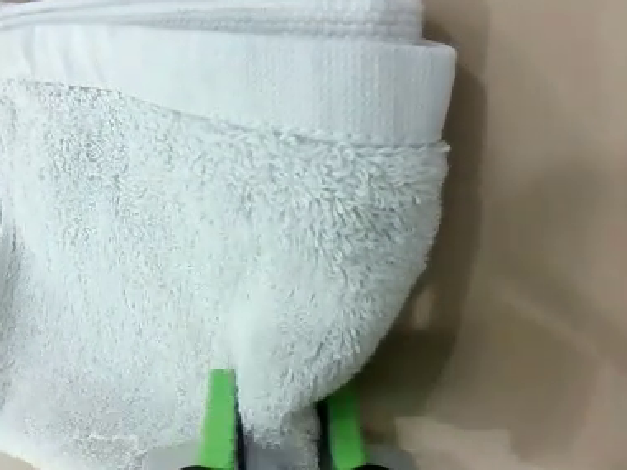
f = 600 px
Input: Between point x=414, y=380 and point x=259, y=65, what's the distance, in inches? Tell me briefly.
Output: A string stretched from point x=414, y=380 to point x=259, y=65 would measure 3.2 inches.
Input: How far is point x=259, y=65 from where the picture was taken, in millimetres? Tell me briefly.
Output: Measured from the camera, point x=259, y=65 is 115 millimetres away.
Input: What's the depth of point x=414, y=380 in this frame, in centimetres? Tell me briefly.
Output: In this image, the depth of point x=414, y=380 is roughly 14.2 centimetres.
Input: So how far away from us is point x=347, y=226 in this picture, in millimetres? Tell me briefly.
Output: In camera coordinates, point x=347, y=226 has a depth of 114 millimetres.
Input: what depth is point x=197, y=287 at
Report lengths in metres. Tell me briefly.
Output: Point x=197, y=287 is at a depth of 0.149 metres.
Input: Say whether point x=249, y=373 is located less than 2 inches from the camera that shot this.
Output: No
